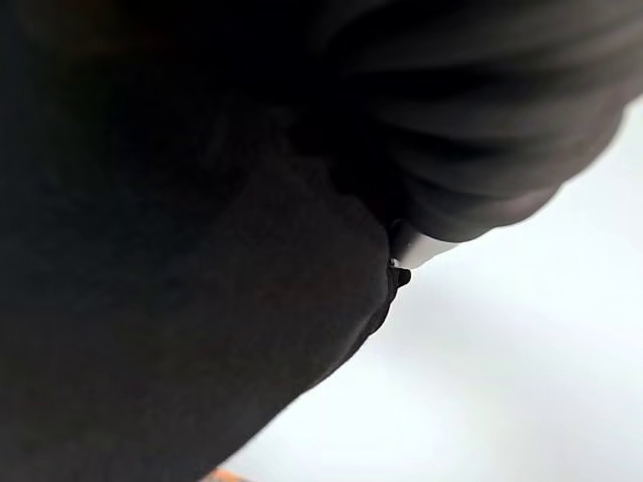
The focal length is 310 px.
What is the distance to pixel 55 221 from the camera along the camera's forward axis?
0.044 metres

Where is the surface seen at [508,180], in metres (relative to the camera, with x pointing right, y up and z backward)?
(0.039, 0.017, -0.068)

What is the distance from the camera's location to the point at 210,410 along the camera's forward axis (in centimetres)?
6.1

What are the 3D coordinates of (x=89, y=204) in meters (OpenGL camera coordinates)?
(-0.035, 0.008, -0.047)

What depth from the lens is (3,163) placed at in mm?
40

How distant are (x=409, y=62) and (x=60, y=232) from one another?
6.1cm

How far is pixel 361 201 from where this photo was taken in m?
0.079

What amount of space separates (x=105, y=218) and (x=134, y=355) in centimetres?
2.2

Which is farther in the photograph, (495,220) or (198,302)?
(495,220)

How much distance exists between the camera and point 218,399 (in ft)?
0.203

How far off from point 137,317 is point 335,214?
44mm

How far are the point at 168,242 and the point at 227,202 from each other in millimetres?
13

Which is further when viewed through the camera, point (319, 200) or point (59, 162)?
point (319, 200)

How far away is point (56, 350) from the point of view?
0.148ft

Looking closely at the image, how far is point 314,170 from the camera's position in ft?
0.232

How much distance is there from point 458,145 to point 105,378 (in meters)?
0.076

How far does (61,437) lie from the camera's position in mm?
46

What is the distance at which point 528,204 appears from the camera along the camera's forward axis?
0.257 feet

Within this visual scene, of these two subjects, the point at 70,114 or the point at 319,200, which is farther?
the point at 319,200

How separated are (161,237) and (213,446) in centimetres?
4.3

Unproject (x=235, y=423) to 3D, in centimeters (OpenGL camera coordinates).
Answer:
(-2.0, -3.5, -6.6)
